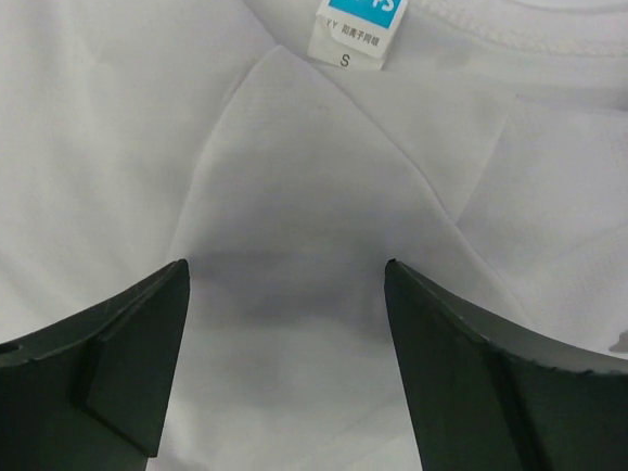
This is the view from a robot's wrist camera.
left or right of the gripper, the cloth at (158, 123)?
The cloth at (158, 123)? left.
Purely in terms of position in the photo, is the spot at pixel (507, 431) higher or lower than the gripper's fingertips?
The spot at pixel (507, 431) is lower in the photo.
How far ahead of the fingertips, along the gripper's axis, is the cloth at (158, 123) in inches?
The cloth at (158, 123): 1.6 in.
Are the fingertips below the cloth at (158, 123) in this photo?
Yes.
